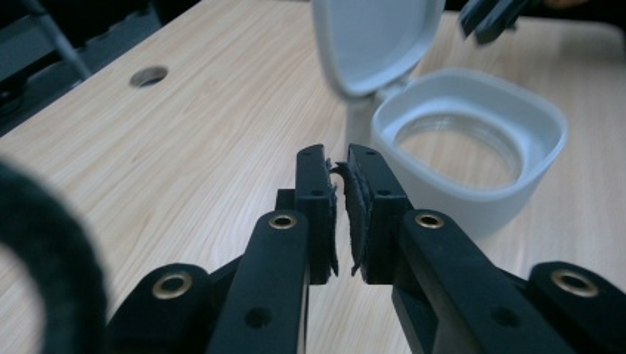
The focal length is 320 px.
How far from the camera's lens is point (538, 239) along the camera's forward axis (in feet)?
0.713

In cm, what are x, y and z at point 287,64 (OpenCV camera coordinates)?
(-3.2, -14.0, 39.6)

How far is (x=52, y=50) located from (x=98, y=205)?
170.1cm

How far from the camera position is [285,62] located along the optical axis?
399 millimetres

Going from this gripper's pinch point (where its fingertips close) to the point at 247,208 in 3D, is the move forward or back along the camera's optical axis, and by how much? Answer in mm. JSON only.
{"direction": "forward", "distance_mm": 150}

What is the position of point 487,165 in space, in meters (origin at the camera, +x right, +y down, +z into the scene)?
(0.144, -0.009, 0.263)

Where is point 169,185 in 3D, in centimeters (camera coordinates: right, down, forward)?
(-12.9, 0.7, 28.7)

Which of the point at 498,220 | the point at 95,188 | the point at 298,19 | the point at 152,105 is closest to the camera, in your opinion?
the point at 498,220

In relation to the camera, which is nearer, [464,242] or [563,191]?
[464,242]

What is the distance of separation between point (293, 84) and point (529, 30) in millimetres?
300

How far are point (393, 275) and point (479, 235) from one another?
168 mm

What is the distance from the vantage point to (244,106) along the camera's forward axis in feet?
1.145

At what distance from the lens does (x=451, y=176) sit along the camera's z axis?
0.851 feet

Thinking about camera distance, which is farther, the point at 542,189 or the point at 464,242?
the point at 542,189

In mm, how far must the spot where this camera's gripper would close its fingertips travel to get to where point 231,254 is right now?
153

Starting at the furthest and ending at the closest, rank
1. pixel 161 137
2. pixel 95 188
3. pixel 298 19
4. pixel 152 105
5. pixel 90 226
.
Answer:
pixel 298 19
pixel 152 105
pixel 161 137
pixel 95 188
pixel 90 226

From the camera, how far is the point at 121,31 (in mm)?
2016

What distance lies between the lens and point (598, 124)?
0.918 feet

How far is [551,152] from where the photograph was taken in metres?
0.263

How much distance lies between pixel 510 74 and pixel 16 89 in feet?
7.140

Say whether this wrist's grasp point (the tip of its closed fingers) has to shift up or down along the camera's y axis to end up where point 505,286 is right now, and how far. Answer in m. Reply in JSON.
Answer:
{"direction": "down", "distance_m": 0.017}

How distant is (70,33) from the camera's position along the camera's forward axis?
1821mm

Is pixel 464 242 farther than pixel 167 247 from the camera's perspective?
No

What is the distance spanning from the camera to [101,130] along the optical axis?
34.9 cm

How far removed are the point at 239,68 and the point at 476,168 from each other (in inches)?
11.65

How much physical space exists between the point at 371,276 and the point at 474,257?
3.0 cm

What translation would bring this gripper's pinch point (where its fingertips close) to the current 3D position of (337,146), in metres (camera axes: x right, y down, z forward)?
(0.012, -0.030, 0.183)
